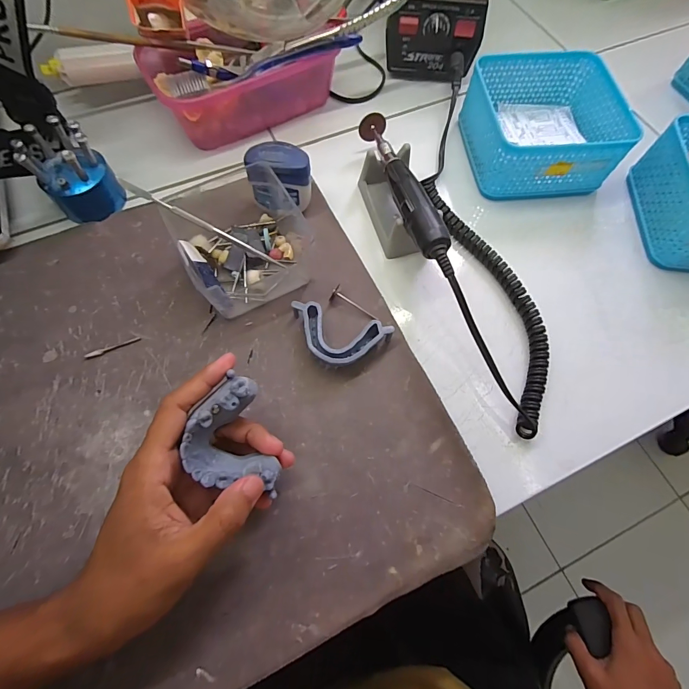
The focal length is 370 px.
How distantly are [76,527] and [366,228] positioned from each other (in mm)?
334

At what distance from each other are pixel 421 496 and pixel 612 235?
31.4cm

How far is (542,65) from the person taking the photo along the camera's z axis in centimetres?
39.1

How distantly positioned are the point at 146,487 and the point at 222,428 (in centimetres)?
5.4

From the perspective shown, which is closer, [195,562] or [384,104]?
[195,562]

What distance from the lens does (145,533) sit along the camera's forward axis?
199mm

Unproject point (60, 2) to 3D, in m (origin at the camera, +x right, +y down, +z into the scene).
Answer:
(-0.267, -0.321, 0.352)

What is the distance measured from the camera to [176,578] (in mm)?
196

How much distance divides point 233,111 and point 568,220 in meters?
0.351

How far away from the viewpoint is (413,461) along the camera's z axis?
0.281 meters

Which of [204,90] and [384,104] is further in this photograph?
[384,104]

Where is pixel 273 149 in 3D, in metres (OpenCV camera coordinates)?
(-0.062, -0.168, 0.323)

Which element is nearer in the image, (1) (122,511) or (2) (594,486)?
(1) (122,511)

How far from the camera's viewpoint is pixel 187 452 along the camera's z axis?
0.221 meters

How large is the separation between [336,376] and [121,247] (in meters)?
0.236

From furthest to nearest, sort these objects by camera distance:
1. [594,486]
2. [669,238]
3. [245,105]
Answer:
[594,486]
[245,105]
[669,238]

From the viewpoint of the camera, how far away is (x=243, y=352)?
12.21 inches

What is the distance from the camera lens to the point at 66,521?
0.847 ft

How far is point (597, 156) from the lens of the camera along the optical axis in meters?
0.341

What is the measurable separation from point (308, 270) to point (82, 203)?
8.73 inches

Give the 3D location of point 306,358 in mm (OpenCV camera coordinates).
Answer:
(-31, 12, 311)

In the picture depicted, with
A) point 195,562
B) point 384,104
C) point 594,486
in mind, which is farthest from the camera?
point 594,486

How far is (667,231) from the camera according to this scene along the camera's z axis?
339mm
